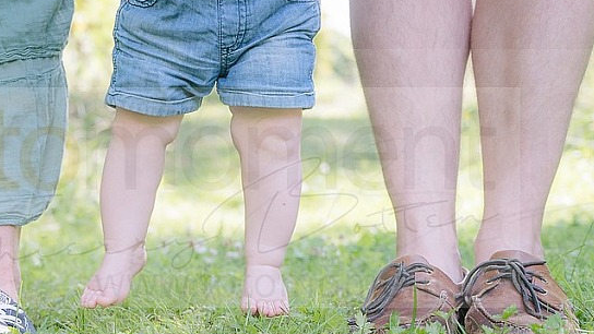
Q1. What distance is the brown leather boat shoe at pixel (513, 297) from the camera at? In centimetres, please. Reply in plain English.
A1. The camera sees the brown leather boat shoe at pixel (513, 297) at a depth of 158cm.

